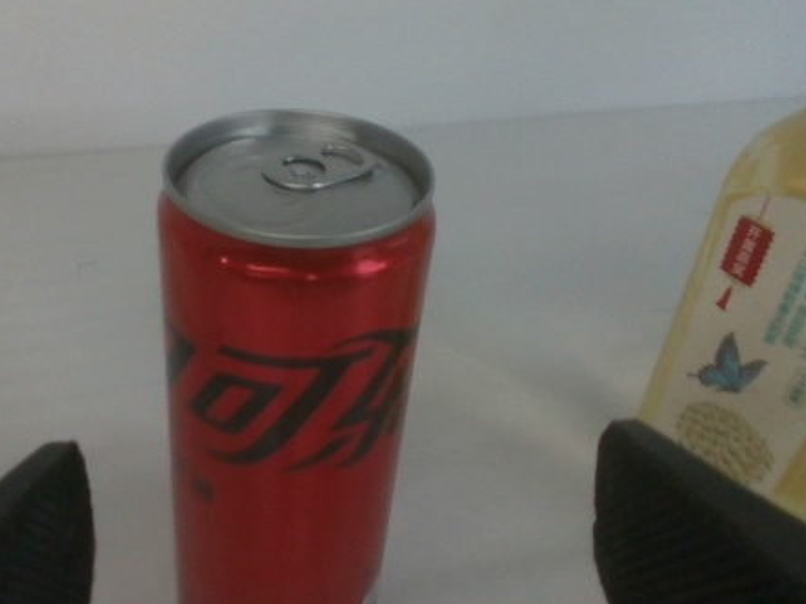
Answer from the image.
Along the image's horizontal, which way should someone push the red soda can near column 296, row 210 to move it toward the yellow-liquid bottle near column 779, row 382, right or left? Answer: Right.
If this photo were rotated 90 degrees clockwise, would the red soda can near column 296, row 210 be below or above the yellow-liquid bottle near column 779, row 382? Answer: Above.
